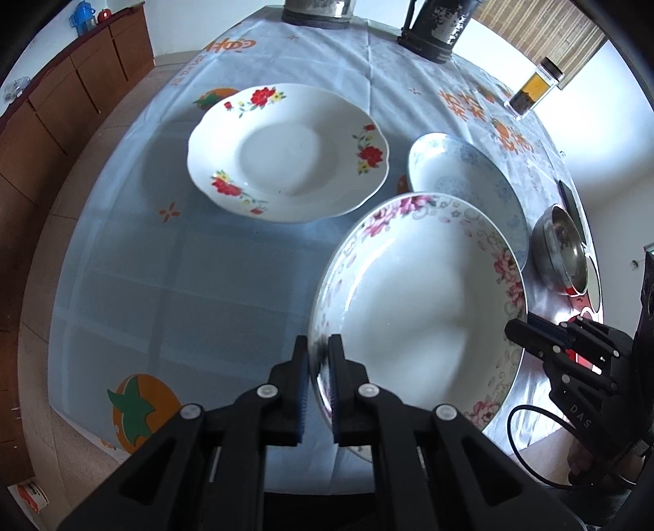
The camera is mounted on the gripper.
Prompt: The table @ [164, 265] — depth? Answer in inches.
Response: 6.8 in

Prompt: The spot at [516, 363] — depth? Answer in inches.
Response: 5.6 in

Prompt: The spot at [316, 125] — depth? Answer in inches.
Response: 8.8 in

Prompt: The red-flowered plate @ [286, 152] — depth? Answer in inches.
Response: 8.4 in

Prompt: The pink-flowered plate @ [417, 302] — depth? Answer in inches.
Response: 6.1 in

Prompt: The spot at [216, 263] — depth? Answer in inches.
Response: 7.1 in

